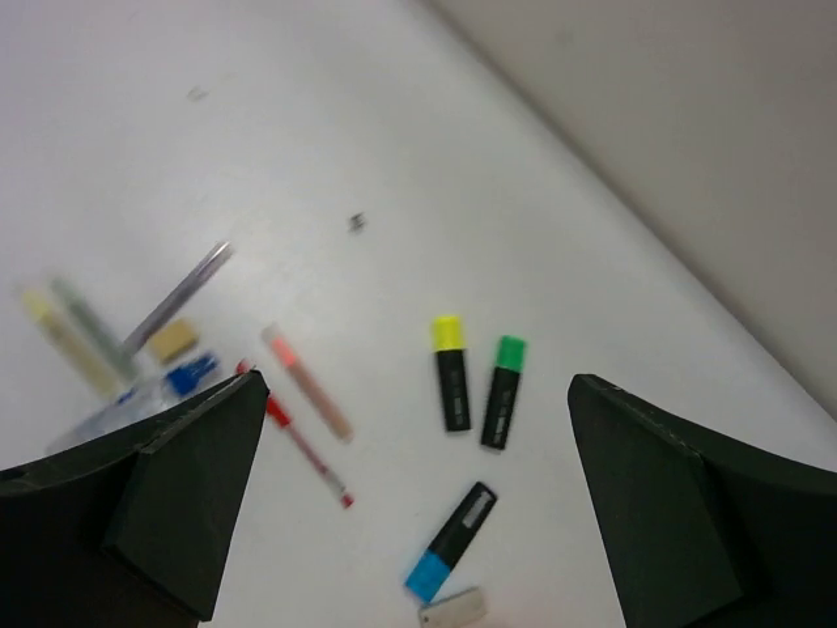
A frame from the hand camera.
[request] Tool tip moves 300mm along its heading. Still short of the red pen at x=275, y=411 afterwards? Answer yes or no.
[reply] no
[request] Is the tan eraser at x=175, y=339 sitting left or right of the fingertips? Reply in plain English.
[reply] Compared with the jaws, the tan eraser at x=175, y=339 is off to the left.
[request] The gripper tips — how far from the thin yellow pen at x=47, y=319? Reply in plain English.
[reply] Measured at the fingertips, my distance to the thin yellow pen at x=47, y=319 is 38.5cm.
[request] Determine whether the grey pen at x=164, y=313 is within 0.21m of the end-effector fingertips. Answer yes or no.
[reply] no
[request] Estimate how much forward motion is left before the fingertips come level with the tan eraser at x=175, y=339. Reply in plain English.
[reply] For the fingertips to be even with the tan eraser at x=175, y=339, the arm must advance 17.2cm.
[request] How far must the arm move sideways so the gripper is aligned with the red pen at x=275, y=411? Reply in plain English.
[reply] Relative to the jaws, the side-to-side position of the red pen at x=275, y=411 is 11.6cm to the left.
